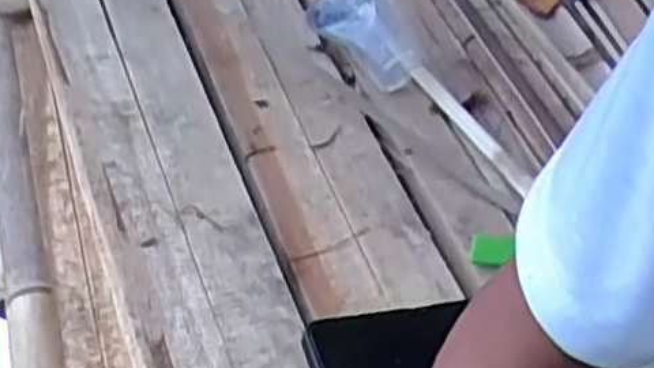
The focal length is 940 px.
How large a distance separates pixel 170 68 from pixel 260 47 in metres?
0.07

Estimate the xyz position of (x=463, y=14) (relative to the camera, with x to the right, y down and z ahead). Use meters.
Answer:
(0.120, -0.149, 0.820)

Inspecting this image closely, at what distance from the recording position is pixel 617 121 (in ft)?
1.04

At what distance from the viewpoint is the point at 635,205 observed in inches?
12.12

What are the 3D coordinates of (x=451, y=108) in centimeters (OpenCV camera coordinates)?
(9.7, -5.9, 72.5)

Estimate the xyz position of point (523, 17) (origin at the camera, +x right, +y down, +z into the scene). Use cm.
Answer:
(17.5, -14.8, 82.7)

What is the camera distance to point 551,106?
0.76 metres

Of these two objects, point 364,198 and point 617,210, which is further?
point 364,198

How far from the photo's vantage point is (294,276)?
2.036 feet

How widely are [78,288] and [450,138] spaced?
0.30m

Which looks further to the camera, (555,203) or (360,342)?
(360,342)

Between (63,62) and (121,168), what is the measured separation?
0.11 m

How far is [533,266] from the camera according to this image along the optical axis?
0.34m

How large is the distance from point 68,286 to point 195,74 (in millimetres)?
183

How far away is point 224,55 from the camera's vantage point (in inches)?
28.77

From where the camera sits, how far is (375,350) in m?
0.54

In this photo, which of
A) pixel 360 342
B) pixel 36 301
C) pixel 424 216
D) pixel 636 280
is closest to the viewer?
pixel 636 280

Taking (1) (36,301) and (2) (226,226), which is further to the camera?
(1) (36,301)

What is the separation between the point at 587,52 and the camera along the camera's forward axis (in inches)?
31.07

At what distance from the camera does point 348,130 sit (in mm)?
702

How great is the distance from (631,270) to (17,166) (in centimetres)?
64.3

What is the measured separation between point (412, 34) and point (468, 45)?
0.06 m

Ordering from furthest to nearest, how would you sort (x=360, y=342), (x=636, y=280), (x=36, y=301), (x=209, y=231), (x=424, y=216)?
1. (x=36, y=301)
2. (x=424, y=216)
3. (x=209, y=231)
4. (x=360, y=342)
5. (x=636, y=280)
